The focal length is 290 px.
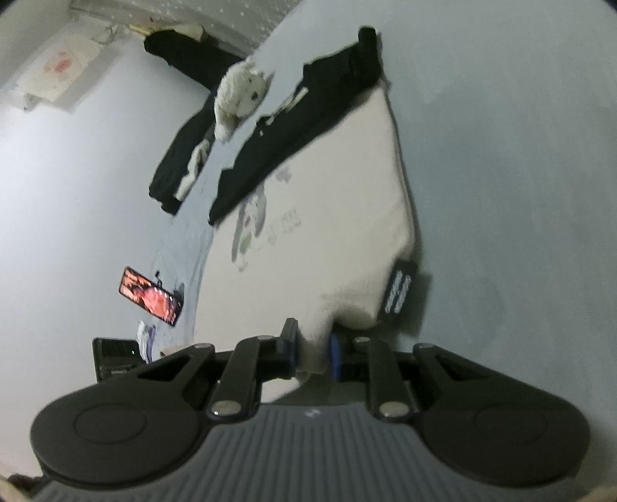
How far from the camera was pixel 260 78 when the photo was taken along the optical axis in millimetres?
633

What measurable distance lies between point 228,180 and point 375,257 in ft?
1.35

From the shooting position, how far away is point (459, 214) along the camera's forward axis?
0.463 feet

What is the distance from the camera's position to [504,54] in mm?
130

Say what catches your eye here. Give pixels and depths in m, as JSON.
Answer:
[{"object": "phone", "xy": [150, 294], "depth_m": 0.551}, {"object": "black garment", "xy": [292, 128], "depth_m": 0.339}, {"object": "black label", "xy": [400, 291], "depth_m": 0.148}, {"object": "white plush toy", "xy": [241, 96], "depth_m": 0.622}]

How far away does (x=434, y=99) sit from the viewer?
0.18 m

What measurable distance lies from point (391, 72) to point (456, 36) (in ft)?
0.26

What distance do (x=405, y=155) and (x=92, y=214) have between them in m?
2.20

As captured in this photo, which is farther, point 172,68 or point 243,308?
point 172,68

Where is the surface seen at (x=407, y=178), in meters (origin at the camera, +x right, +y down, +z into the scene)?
(0.065, -0.052, 0.181)

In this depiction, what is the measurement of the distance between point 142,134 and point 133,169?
32.5 cm

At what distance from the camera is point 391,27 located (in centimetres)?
26.1

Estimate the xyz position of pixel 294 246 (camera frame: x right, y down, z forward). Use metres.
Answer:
(-0.015, -0.009, 0.262)

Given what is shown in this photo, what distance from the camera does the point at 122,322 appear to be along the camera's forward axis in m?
1.67

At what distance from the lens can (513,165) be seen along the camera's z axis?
118 mm

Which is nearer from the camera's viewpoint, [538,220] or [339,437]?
[339,437]

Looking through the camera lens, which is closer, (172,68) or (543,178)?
(543,178)

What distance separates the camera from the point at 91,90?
1589 millimetres
